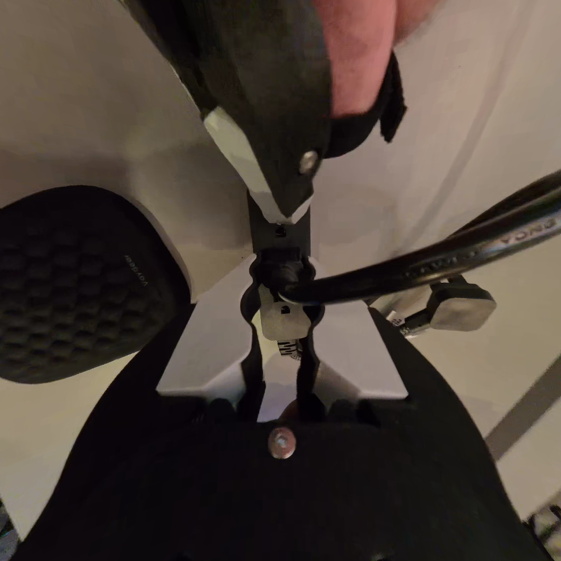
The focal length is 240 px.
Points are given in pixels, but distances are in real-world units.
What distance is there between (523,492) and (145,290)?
0.573m

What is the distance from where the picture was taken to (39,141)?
14.5 centimetres

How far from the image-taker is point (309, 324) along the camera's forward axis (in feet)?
0.566

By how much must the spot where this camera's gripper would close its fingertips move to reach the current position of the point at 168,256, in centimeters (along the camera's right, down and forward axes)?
(-8.3, -0.3, 2.1)

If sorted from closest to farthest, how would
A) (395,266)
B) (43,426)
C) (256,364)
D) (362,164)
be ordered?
1. (395,266)
2. (256,364)
3. (362,164)
4. (43,426)

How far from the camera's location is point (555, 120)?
151 mm

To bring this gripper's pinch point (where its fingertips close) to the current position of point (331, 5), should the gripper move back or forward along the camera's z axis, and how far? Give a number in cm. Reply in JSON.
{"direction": "back", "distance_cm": 11.2}

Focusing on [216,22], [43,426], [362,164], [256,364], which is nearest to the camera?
[216,22]

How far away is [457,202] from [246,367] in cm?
19.0

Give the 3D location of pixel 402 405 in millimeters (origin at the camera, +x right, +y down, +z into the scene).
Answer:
(31, 32, 61)

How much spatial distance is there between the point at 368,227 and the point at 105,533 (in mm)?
185

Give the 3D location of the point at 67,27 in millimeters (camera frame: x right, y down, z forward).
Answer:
(-113, -134, 125)

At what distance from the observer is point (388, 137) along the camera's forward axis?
3.10 inches

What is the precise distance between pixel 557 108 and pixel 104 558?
276 millimetres

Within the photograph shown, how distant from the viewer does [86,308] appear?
0.171 meters

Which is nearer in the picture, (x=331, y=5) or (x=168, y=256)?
(x=331, y=5)

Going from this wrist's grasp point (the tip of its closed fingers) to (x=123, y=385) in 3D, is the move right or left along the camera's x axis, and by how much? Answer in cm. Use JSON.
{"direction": "left", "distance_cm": 4.3}

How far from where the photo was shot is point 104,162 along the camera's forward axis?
0.496 feet

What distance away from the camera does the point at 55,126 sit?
14.2cm

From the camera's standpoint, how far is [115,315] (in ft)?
0.571

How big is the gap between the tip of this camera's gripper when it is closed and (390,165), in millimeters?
97

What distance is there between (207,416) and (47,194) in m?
0.177

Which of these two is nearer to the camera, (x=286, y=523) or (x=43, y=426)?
(x=286, y=523)

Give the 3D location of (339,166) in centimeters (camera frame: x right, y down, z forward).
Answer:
(4.0, -7.6, 15.8)

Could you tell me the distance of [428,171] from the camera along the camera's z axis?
16.1cm

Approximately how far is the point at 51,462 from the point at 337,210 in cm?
40.7

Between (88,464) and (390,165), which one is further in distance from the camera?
(390,165)
